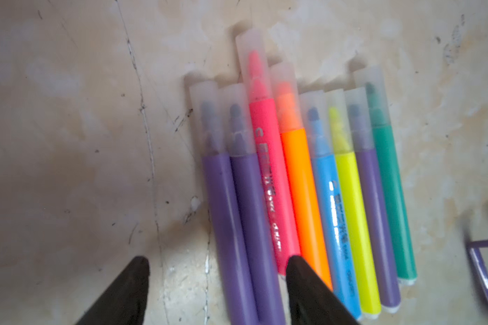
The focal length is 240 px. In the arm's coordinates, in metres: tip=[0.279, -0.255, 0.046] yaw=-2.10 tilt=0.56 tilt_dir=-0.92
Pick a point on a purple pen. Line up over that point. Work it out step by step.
Purple pen: pixel (223, 203)
Where the gripper would land: (200, 235)
Gap right in the picture ~ 0.011 m
Gap up in the picture ~ 0.019 m
Picture right, in the arm's axes = (cos(yaw), sin(yaw)) = (cos(-2.10), sin(-2.10)) = (-0.505, -0.863)
Picture up, in the arm's axes = (-sin(yaw), cos(yaw)) = (0.863, -0.505)
Move = gap right * picture right + gap up * picture up = 0.011 * (-0.505, -0.863) + 0.019 * (0.863, -0.505) = (0.011, -0.019) m
Target = tip + move = (0.279, -0.255) + (0.011, -0.019) = (0.290, -0.274) m
Length of the move = sqrt(0.011**2 + (-0.019)**2) = 0.022 m
Lined up to begin with (within 0.02 m)? 0.022 >= 0.02, so no
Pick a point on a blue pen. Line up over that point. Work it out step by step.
Blue pen: pixel (314, 107)
Where the gripper would land: (200, 235)
Gap right in the picture ~ 0.065 m
Gap up in the picture ~ 0.068 m
Picture right, in the arm's axes = (cos(yaw), sin(yaw)) = (cos(-2.10), sin(-2.10)) = (-0.505, -0.863)
Picture up, in the arm's axes = (-sin(yaw), cos(yaw)) = (0.863, -0.505)
Move = gap right * picture right + gap up * picture up = 0.065 * (-0.505, -0.863) + 0.068 * (0.863, -0.505) = (0.026, -0.090) m
Target = tip + move = (0.279, -0.255) + (0.026, -0.090) = (0.305, -0.345) m
Length of the move = sqrt(0.026**2 + (-0.090)**2) = 0.094 m
Lined up to begin with (within 0.02 m)? 0.094 >= 0.02, so no
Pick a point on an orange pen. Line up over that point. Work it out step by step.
Orange pen: pixel (283, 79)
Where the gripper would land: (200, 235)
Gap right in the picture ~ 0.045 m
Gap up in the picture ~ 0.082 m
Picture right, in the arm's axes = (cos(yaw), sin(yaw)) = (cos(-2.10), sin(-2.10)) = (-0.505, -0.863)
Picture up, in the arm's axes = (-sin(yaw), cos(yaw)) = (0.863, -0.505)
Move = gap right * picture right + gap up * picture up = 0.045 * (-0.505, -0.863) + 0.082 * (0.863, -0.505) = (0.048, -0.080) m
Target = tip + move = (0.279, -0.255) + (0.048, -0.080) = (0.327, -0.335) m
Length of the move = sqrt(0.048**2 + (-0.080)**2) = 0.093 m
Lined up to begin with (within 0.02 m)? 0.093 >= 0.02, so no
